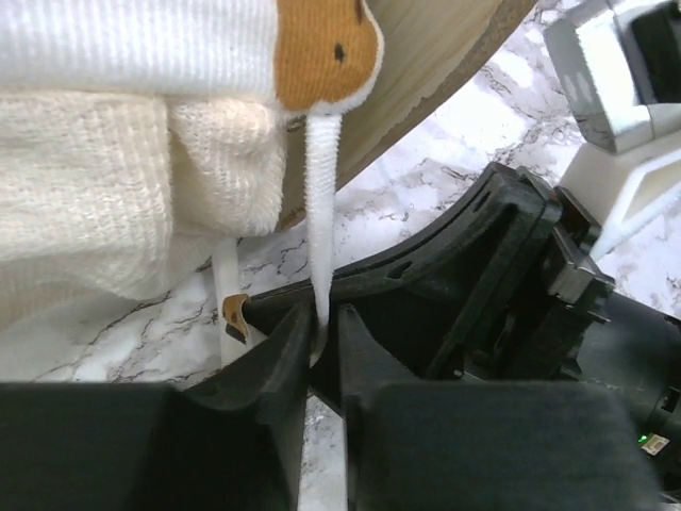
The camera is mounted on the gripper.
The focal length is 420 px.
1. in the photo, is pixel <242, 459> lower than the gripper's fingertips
Yes.
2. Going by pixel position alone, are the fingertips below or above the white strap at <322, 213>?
Below.
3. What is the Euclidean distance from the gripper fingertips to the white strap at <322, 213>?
57 mm.
